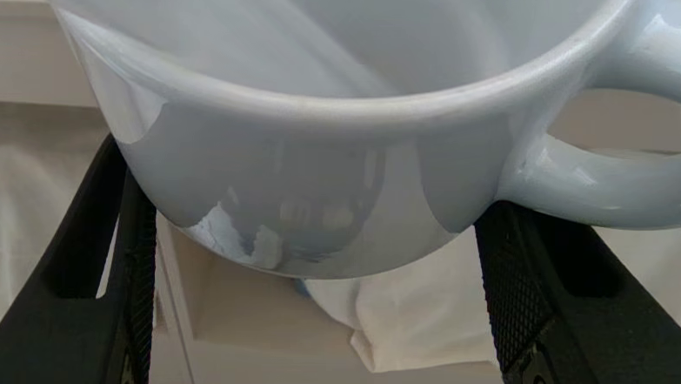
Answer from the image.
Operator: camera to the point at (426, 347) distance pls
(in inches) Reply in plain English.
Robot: The range from the camera to the point at (426, 347) is 29 in.
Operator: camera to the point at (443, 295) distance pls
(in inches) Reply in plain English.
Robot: The range from the camera to the point at (443, 295) is 29 in.
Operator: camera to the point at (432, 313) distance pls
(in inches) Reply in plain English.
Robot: The range from the camera to the point at (432, 313) is 29 in.
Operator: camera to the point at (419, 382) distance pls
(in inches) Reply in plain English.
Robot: The range from the camera to the point at (419, 382) is 31 in.
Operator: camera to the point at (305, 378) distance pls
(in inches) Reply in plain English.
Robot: The range from the camera to the point at (305, 378) is 31 in.
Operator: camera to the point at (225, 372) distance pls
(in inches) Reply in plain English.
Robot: The range from the camera to the point at (225, 372) is 32 in.
